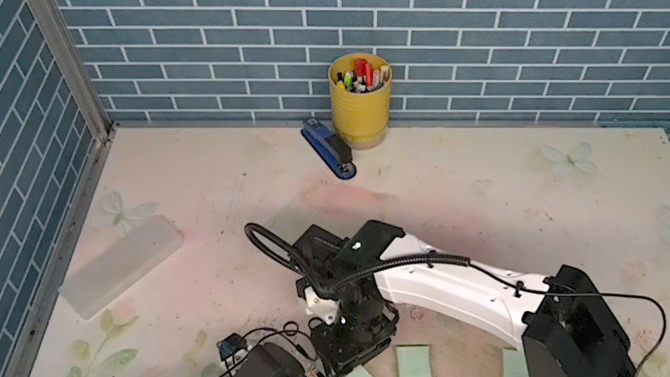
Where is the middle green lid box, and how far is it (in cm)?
(415, 366), 89.2 cm
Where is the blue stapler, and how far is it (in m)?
(336, 153), 1.132 m
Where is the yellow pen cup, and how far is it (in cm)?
(360, 83), 113.7 cm
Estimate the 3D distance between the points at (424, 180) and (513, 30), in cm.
31.4
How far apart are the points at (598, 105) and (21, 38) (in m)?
1.066
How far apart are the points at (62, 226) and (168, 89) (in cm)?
32.5
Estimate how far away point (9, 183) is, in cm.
96.4
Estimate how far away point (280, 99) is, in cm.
123.9
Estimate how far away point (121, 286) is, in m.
0.991
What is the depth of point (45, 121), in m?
1.073
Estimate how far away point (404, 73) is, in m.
1.187
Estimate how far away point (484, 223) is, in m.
1.086
